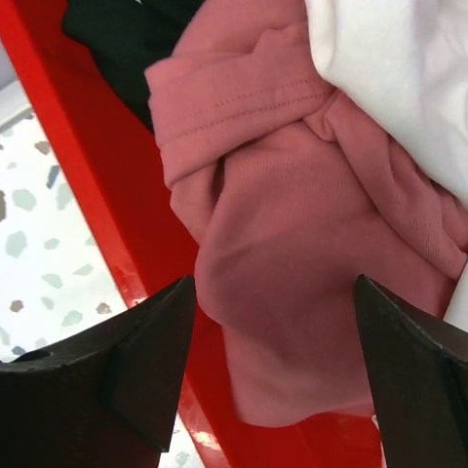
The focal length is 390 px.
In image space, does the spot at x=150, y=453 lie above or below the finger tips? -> below
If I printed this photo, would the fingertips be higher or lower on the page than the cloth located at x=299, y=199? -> lower
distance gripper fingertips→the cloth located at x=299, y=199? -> ~3.5 cm
